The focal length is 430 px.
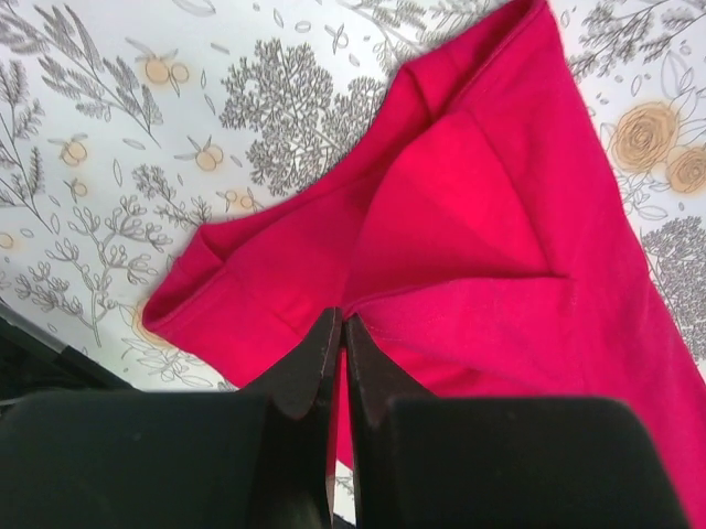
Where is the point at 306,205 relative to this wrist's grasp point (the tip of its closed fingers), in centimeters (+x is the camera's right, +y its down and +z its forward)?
(-2.0, -5.3, 9.1)

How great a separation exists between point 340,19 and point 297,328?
17.2 cm

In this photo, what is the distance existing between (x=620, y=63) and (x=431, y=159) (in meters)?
0.113

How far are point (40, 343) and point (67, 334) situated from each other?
18 millimetres

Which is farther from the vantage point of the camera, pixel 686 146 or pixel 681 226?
pixel 681 226

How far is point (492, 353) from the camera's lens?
0.274 metres

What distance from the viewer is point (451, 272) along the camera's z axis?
260mm

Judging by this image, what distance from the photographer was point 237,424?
32mm

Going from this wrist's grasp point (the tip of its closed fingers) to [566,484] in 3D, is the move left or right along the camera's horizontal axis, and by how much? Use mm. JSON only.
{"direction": "right", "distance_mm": 16}

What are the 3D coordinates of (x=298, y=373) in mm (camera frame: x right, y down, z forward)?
(-9, 22, 89)

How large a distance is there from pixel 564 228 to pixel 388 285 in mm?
106

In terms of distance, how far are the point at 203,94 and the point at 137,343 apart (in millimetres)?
157

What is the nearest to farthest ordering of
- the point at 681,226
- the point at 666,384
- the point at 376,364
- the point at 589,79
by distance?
the point at 376,364
the point at 589,79
the point at 681,226
the point at 666,384

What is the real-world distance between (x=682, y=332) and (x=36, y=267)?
425mm

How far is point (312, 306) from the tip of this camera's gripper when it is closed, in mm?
116

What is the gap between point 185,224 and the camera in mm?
243

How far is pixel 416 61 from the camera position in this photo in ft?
0.707

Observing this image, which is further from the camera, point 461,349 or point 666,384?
point 666,384

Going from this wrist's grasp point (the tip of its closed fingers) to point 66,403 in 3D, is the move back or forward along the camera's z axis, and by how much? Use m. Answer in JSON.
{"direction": "back", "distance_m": 0.117}

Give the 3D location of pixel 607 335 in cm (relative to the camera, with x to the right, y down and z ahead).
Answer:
(17.6, 4.5, 28.6)

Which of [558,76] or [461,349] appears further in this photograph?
[461,349]

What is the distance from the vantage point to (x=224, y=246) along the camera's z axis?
0.808ft

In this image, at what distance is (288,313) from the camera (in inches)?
10.39

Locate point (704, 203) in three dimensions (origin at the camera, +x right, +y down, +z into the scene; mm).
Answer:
(224, -41, 266)

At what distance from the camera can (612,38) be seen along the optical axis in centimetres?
22.3

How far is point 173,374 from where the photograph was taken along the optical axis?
0.282 m

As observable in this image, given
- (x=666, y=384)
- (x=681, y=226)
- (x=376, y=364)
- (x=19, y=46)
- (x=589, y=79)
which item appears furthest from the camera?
(x=666, y=384)
